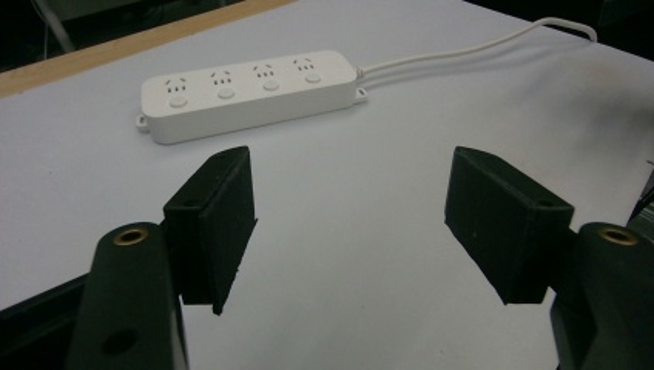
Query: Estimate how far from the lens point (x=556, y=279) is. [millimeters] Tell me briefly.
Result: Close to 76 millimetres.
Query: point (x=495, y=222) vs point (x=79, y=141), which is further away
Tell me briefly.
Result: Looks like point (x=79, y=141).
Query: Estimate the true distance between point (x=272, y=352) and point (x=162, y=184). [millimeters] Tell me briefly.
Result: Straight line: 165 millimetres.
